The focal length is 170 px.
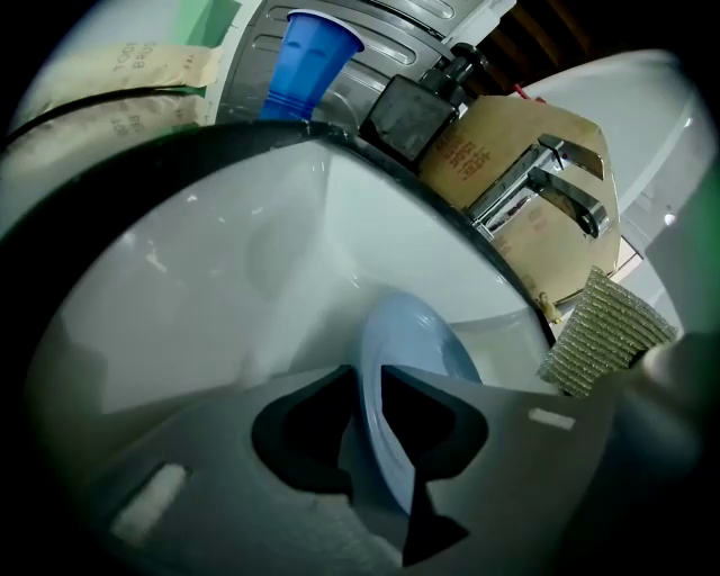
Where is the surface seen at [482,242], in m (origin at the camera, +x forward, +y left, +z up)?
(0.170, -0.138, 0.048)

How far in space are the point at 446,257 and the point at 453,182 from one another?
12.10 inches

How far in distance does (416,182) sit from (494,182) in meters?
0.156

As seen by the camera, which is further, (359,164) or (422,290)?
(422,290)

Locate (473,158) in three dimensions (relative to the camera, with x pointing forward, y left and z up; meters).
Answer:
(0.312, -0.269, 0.305)

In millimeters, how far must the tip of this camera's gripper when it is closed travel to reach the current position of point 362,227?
126

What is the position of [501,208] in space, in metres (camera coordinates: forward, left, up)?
(0.176, -0.183, 0.098)

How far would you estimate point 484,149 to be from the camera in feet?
0.927

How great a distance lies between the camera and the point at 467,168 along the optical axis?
1.066 ft

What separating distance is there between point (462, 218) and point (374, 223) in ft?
0.301

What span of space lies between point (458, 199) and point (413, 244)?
266 millimetres

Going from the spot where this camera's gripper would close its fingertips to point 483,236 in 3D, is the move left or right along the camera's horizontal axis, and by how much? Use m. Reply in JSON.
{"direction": "right", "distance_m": 0.127}

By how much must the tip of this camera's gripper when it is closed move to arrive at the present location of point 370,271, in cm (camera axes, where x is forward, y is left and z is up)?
(9.0, -0.2, 6.7)

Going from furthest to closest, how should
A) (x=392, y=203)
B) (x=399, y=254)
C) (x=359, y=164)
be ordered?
(x=399, y=254) → (x=392, y=203) → (x=359, y=164)

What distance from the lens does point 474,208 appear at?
0.206 metres

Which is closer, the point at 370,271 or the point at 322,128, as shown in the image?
the point at 322,128

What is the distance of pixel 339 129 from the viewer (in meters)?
0.106

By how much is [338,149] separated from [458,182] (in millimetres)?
361

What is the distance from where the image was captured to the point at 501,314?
0.829ft

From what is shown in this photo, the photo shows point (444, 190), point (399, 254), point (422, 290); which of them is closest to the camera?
point (399, 254)

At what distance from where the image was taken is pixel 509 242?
0.277m

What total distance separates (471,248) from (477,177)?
24.7cm

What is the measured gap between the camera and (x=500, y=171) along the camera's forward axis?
23.8cm

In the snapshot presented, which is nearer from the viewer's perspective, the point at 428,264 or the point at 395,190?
the point at 395,190

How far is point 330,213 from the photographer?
0.159 m

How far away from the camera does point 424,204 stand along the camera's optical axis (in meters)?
0.153
